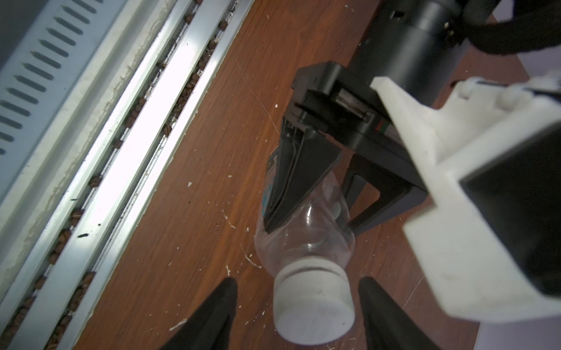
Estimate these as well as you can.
How far does the camera sit from the white cap? A rough figure will do.
Answer: 4 inches
